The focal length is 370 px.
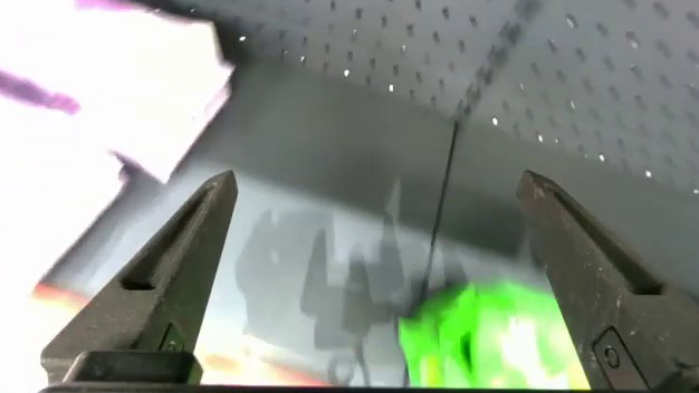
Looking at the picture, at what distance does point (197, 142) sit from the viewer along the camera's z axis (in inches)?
13.59

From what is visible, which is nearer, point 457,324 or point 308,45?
point 457,324

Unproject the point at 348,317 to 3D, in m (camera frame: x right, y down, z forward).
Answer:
(0.000, 0.094, 0.285)

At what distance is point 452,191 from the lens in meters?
0.355

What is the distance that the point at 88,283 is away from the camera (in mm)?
272

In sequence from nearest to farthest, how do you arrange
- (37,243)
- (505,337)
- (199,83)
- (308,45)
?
(505,337), (37,243), (199,83), (308,45)

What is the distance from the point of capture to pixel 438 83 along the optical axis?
0.373m

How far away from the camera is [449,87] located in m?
0.373

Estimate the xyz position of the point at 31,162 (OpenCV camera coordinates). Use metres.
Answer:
(-0.187, -0.020, 0.216)

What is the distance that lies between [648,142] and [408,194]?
0.239 m

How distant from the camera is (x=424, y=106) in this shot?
0.401m

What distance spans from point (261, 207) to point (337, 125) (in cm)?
11.8

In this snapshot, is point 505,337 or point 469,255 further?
point 469,255

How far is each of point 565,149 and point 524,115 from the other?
0.062m

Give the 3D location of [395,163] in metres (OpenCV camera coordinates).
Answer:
(0.046, -0.032, 0.364)

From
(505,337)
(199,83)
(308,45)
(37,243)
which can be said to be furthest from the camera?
(308,45)

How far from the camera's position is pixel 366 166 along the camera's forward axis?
1.174 feet

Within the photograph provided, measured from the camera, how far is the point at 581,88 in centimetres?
33.3

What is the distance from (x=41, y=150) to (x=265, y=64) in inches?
9.34

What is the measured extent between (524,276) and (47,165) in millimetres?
358

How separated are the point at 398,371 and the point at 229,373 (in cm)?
12.0

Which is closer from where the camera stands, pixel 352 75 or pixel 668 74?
pixel 668 74

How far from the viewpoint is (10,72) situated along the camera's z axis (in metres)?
0.255
